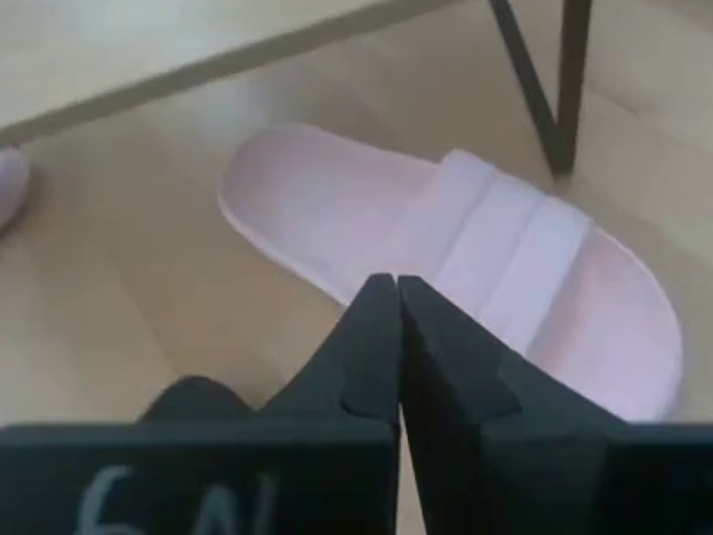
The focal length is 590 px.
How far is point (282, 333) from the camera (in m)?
0.314
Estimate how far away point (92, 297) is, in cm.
36.9
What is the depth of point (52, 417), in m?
0.334
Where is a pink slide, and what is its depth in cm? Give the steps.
Location: (352, 210)
Opposite edges: (233, 158), (679, 340)
Size in pixels = sqrt((679 - 233)^2 + (340 - 158)^2) = 482 px
Physical size ≈ 24.7 cm
Distance = focal length * physical size / size in pixels = 590 * 24.7 / 482 = 30.2 cm
